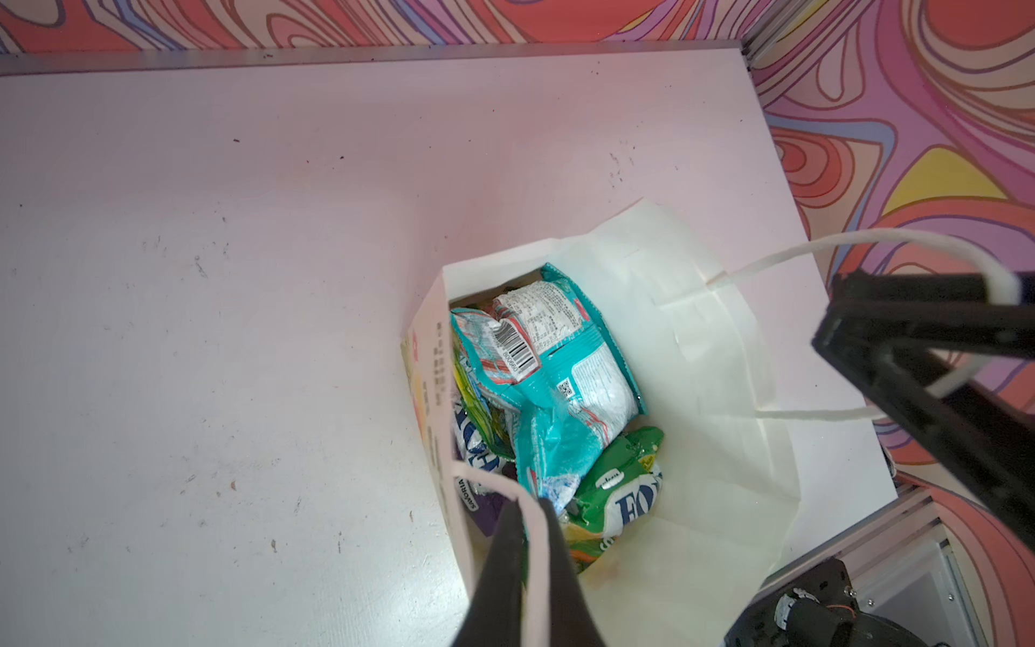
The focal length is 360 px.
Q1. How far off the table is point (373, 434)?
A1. 0.0 cm

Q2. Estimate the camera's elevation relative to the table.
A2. 41.1 cm

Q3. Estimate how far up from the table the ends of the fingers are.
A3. 31.1 cm

